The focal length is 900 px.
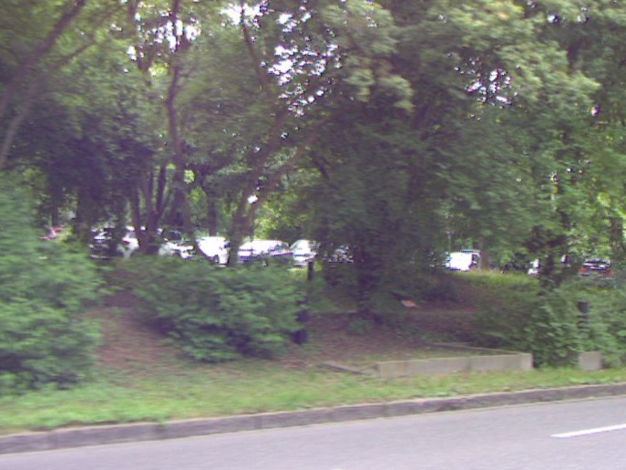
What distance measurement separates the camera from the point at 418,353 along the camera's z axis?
13243mm

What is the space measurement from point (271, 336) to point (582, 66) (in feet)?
20.9

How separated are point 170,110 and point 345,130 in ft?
9.84

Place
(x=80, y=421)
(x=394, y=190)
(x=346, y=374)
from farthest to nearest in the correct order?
(x=394, y=190), (x=346, y=374), (x=80, y=421)

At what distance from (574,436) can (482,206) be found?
5.77 m

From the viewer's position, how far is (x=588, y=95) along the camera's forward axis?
15942mm

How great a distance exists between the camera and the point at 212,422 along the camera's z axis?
29.5 feet

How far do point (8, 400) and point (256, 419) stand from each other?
8.47 feet

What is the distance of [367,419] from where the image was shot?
968 centimetres

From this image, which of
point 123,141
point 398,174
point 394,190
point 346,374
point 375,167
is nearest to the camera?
point 346,374

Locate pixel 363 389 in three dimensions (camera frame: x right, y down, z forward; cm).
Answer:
(55, 173, 1073)

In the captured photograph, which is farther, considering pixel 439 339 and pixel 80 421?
pixel 439 339

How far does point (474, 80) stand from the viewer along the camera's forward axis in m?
16.3

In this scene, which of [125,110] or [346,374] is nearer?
[346,374]

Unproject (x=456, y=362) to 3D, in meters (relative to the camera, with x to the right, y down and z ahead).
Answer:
(2.02, 1.80, 13.74)

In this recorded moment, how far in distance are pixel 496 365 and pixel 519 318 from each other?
10.2 feet

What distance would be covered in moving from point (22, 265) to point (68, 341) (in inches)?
42.6

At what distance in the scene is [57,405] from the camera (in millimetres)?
8254

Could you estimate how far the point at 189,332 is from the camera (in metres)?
12.9

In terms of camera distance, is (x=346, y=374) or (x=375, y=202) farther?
(x=375, y=202)

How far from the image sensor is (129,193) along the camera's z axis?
21.4 metres

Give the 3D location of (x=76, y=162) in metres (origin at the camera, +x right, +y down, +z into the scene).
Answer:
(-4.88, -1.44, 18.10)

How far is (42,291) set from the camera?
10736mm
